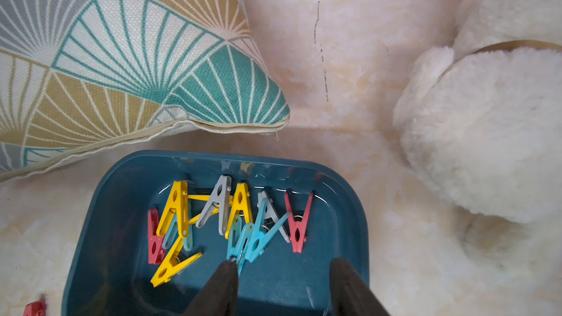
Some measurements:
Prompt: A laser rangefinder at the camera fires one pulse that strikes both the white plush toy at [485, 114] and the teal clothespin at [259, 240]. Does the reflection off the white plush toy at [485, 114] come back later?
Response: no

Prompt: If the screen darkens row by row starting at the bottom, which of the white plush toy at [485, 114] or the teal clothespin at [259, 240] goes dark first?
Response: the teal clothespin

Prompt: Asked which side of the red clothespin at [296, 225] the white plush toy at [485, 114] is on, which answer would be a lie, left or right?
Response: left

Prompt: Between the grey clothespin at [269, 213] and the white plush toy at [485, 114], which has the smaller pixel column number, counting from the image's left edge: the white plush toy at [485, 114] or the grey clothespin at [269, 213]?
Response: the grey clothespin

